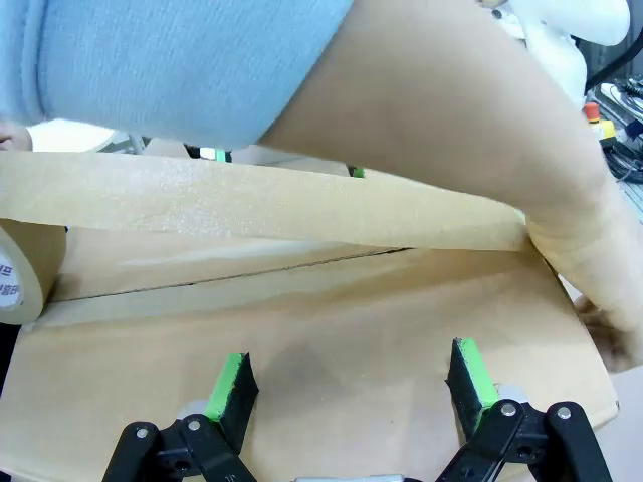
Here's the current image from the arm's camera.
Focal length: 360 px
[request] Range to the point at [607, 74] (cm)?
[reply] Approximately 51.8 centimeters.
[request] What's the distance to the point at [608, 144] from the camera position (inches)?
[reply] Its depth is about 23.4 inches.
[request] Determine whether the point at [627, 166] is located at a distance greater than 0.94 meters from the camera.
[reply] No
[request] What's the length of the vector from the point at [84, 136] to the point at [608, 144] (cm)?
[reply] roughly 122.9 centimeters
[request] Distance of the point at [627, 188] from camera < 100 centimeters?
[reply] Yes
